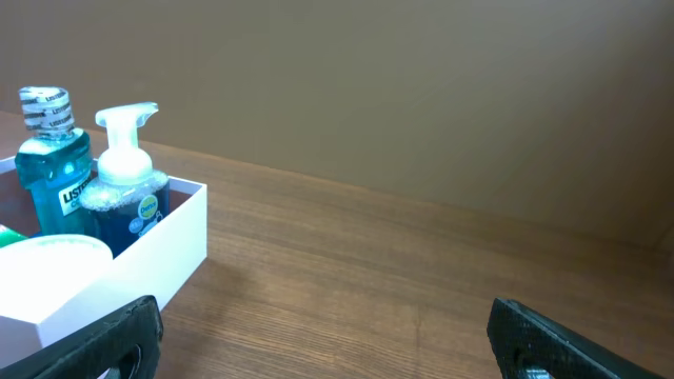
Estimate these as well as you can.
How far does the point at (x=533, y=176) lie from the point of view of this shot (m)? Reply in plain English.
0.590 m from the camera.
What's the camera depth reading for the point at (x=462, y=150) (m)? Reply in plain English.
Close to 0.589 m.
How far would I have to move to get from the point at (x=613, y=190) to the point at (x=184, y=220) in a straight line (m)? Reply in plain English.
Somewhere around 0.674 m.
What distance separates the point at (x=442, y=96) from the camera (m)? Reply in plain English.
Looks like 0.555 m.
Camera-to-point at (x=184, y=220) range (m)? Reply in plain English.
About 0.320 m.
